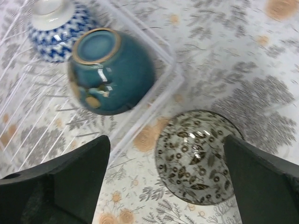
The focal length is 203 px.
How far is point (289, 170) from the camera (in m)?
0.080
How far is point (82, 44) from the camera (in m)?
0.247
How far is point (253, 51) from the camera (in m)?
0.284
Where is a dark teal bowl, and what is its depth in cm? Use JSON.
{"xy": [108, 70], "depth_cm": 23.3}
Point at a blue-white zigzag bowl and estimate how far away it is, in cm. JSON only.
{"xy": [56, 28], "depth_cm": 28.0}
